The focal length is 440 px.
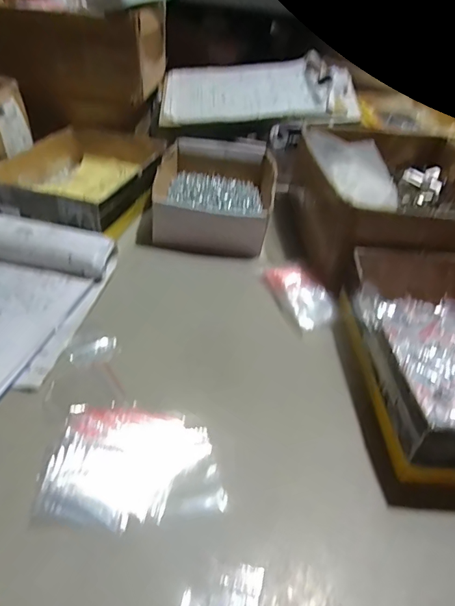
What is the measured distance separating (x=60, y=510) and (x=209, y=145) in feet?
1.994

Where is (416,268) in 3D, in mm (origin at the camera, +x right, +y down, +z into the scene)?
(226, -42, 527)

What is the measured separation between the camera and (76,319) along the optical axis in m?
0.464

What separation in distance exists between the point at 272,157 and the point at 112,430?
0.557 metres

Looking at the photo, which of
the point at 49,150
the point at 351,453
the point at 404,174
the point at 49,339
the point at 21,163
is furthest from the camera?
the point at 404,174

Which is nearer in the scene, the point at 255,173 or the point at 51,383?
the point at 51,383

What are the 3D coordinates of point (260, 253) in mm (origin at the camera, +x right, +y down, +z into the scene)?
(46, -69, 612)

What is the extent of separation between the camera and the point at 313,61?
2.823 feet

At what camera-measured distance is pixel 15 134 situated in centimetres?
61.2

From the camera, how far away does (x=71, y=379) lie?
16.07 inches

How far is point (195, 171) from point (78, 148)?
199 mm

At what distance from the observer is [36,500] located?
315mm

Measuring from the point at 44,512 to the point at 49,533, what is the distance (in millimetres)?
15

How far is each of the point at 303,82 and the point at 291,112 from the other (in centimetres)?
13.0

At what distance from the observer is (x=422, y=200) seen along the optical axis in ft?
2.353

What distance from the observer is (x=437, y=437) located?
323mm

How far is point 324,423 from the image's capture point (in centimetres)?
41.5

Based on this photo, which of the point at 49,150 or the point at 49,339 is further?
the point at 49,150

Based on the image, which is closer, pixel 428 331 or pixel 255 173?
pixel 428 331

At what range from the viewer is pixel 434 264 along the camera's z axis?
0.526 m

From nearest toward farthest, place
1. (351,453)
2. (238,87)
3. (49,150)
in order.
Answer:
1. (351,453)
2. (49,150)
3. (238,87)

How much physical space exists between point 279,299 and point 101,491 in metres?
0.291

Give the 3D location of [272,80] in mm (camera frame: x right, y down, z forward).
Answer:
(87, -436, 862)
